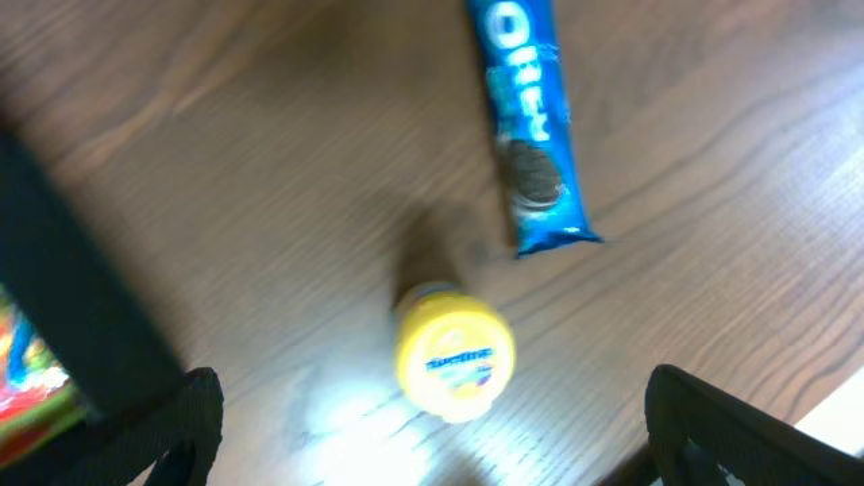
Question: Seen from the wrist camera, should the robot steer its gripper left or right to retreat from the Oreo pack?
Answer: Left

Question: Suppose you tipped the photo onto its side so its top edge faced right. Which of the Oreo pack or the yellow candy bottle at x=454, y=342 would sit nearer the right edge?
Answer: The Oreo pack

